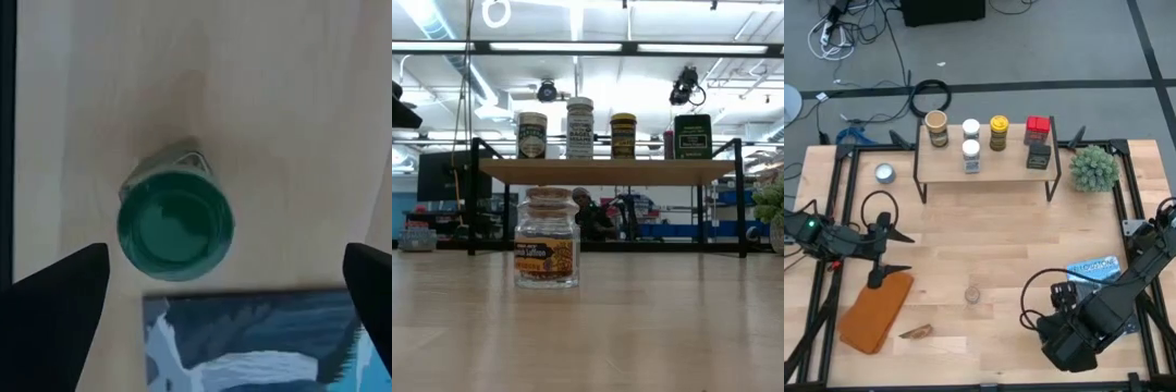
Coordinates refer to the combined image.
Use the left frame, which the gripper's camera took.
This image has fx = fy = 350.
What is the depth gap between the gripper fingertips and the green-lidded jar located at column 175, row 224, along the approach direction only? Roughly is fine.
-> 2cm
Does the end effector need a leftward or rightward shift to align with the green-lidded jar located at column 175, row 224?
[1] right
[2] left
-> [2] left
